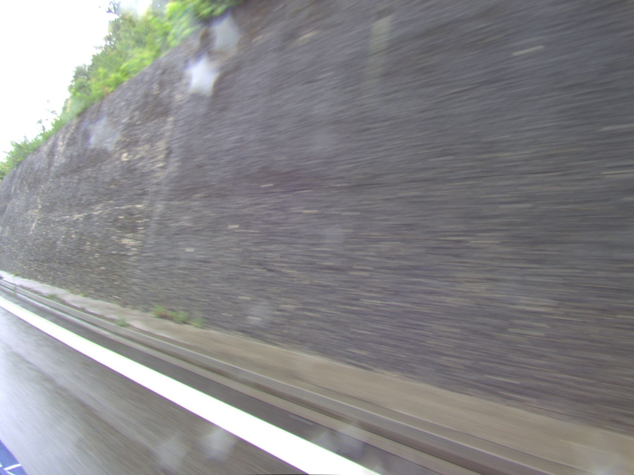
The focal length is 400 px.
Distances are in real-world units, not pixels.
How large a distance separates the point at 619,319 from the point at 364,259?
2.26 meters

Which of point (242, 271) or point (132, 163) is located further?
point (132, 163)

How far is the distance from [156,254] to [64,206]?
7.69m

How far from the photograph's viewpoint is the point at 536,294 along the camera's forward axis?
3.33 metres

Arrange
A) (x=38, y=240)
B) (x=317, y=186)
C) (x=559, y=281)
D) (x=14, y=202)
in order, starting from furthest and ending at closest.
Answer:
(x=14, y=202) → (x=38, y=240) → (x=317, y=186) → (x=559, y=281)

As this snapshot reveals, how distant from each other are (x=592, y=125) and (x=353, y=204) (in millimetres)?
2389

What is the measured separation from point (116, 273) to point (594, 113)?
8.60 m

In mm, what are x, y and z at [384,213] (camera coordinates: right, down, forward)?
(743, -263, 4406)

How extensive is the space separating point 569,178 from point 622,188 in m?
0.35

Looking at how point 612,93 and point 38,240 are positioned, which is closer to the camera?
point 612,93

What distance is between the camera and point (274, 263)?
533 centimetres

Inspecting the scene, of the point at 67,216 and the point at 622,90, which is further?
the point at 67,216

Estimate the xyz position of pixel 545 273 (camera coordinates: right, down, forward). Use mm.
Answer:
(1855, 287, 3339)

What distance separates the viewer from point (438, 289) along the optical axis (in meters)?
3.82

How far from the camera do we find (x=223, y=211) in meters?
6.45

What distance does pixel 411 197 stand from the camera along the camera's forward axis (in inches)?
169

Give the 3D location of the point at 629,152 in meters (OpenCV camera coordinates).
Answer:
(2.39, -0.63, 3.18)

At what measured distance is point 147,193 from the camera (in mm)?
8471

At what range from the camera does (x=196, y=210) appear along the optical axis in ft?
22.7

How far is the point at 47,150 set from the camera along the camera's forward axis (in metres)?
18.1

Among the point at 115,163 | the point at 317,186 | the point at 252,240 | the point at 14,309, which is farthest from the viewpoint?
the point at 115,163

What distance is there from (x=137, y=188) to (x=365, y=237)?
6.54 m

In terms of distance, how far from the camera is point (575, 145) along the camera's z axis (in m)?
3.42
